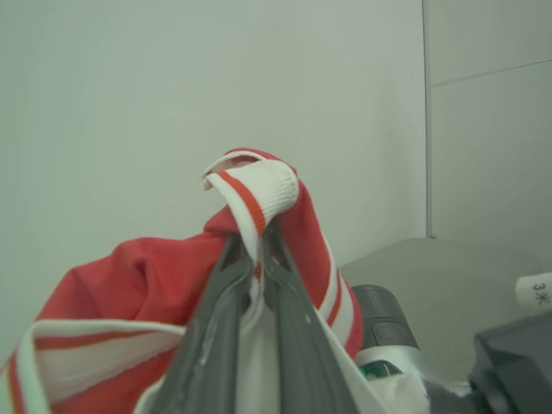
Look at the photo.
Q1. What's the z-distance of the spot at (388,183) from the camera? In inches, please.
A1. 50.4

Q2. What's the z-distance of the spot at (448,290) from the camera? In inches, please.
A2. 29.7

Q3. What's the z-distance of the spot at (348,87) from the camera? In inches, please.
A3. 41.6

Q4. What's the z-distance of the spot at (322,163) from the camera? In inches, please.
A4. 38.0

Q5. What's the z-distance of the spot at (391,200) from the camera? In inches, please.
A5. 51.4

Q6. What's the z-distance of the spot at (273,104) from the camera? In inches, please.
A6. 31.7

